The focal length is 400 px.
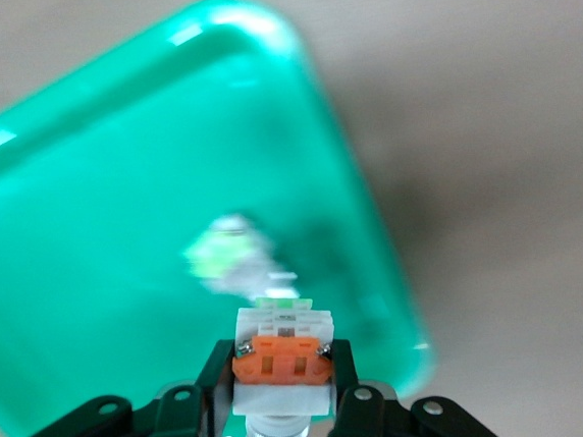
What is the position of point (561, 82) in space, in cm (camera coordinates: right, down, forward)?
(14.5, -7.4, 20.5)

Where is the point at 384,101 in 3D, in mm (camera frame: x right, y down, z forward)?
(53, -66, 220)

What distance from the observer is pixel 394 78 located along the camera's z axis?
214 millimetres

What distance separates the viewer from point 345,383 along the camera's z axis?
0.412 feet

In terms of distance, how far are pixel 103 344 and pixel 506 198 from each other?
1.046 ft

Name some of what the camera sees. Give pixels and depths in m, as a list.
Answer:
- white-bodied button (282, 357): 0.147 m

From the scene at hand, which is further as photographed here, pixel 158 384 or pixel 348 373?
pixel 158 384

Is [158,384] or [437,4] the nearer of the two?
[437,4]

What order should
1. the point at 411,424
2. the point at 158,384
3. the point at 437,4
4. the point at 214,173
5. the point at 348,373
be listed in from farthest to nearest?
the point at 158,384 → the point at 214,173 → the point at 437,4 → the point at 348,373 → the point at 411,424

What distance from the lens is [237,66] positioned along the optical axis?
0.22m

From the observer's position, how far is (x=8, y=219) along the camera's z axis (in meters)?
0.28

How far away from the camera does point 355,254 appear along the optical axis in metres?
0.27

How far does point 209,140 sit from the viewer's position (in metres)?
0.24

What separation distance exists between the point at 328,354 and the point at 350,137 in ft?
0.43

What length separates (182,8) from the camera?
0.683 feet

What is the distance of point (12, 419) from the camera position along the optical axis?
1.071ft

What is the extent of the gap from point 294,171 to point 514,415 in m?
0.27

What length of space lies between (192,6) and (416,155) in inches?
5.81
